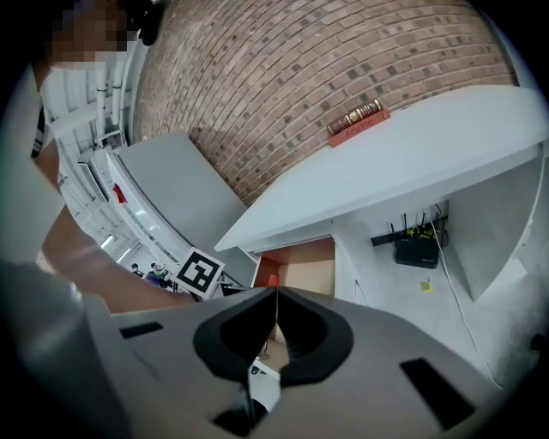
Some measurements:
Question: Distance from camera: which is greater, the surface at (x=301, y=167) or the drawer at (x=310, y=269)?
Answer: The surface at (x=301, y=167).

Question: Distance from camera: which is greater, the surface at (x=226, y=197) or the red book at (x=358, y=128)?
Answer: The surface at (x=226, y=197).

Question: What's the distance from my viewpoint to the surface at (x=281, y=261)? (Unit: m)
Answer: That's 0.47 m.

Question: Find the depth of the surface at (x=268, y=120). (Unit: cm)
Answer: Approximately 59 cm.

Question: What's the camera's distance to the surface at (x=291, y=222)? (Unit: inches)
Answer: The camera is 7 in from the surface at (x=291, y=222).

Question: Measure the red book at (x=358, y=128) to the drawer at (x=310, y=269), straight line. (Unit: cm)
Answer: Around 52 cm, point to point.

